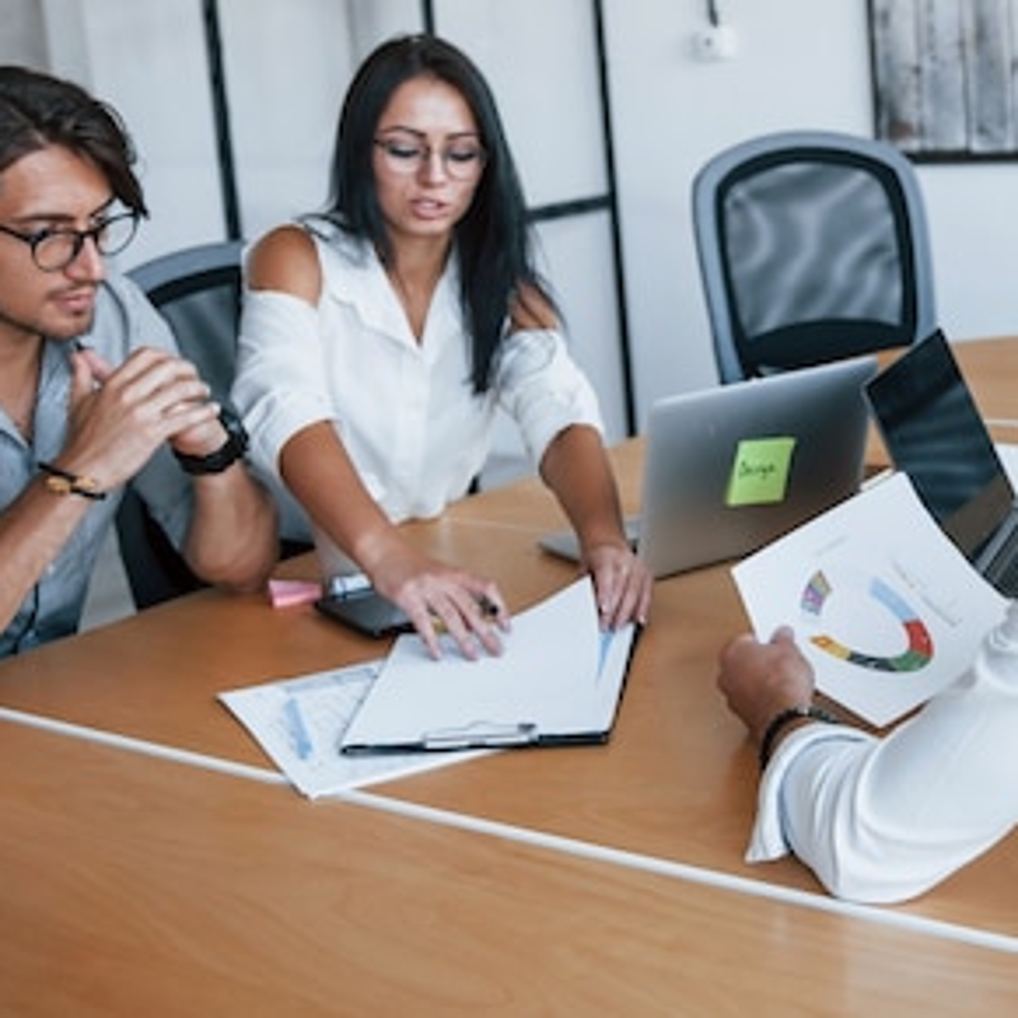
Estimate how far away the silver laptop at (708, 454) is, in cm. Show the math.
Edge pixels: (652, 573), (876, 359)
True size ≈ 34.5 cm
Size in pixels = √((876 - 652)² + (573 - 359)²) = 310 px
Focal length ≈ 1790 px
Depth = focal length · true size / size in pixels = 1790 · 34.5 / 310 = 199.2 cm
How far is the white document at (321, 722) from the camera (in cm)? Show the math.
Edge pixels: (218, 696), (482, 756)
True size ≈ 24.3 cm
Size in pixels = √((482 - 218)² + (756 - 696)²) = 271 px
Depth = focal length · true size / size in pixels = 1790 · 24.3 / 271 = 160.5 cm
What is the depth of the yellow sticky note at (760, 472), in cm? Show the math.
Edge pixels: (760, 438), (760, 505)
True size ≈ 7.5 cm
Size in pixels = 505 - 438 = 67 px
Depth = focal length · true size / size in pixels = 1790 · 7.5 / 67 = 200.4 cm
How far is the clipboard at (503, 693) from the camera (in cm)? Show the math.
Edge pixels: (341, 750), (637, 624)
True size ≈ 29.8 cm
Size in pixels = √((637 - 341)² + (750 - 624)²) = 322 px
Depth = focal length · true size / size in pixels = 1790 · 29.8 / 322 = 165.7 cm
